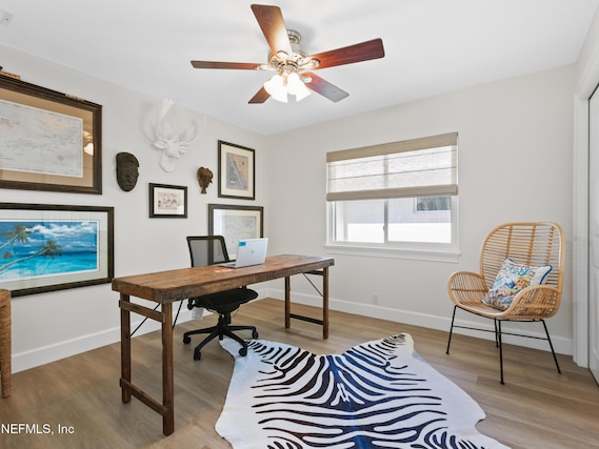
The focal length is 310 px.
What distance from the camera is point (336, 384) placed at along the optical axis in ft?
7.04

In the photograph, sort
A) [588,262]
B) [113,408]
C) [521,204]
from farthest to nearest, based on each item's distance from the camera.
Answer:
1. [521,204]
2. [588,262]
3. [113,408]

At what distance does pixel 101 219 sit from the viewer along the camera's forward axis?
2.78 m

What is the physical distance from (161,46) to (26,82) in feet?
3.57

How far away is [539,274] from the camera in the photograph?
2358 millimetres

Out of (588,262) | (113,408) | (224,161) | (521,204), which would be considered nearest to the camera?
(113,408)

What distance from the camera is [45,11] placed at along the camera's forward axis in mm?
1899

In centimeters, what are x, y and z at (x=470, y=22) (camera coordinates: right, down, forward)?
(112, -133, 204)

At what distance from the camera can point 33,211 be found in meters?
2.39

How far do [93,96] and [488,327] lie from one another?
4.20 metres

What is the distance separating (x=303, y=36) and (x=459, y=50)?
47.9 inches

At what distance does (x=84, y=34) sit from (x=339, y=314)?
3504 millimetres

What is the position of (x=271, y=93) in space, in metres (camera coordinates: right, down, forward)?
(-0.20, -0.93, 2.18)

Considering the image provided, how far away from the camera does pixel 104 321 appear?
2.83 m

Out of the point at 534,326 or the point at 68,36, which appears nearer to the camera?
the point at 68,36

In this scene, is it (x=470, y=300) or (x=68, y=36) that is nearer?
(x=68, y=36)

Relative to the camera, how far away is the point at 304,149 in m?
4.20

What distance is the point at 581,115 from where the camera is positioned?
7.94 ft

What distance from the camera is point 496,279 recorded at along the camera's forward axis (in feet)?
8.49

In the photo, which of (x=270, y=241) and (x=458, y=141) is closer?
(x=458, y=141)

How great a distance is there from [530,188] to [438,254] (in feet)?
3.21

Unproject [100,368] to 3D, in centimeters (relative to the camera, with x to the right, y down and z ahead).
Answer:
(-155, 112, 238)

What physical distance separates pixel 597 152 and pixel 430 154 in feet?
4.35
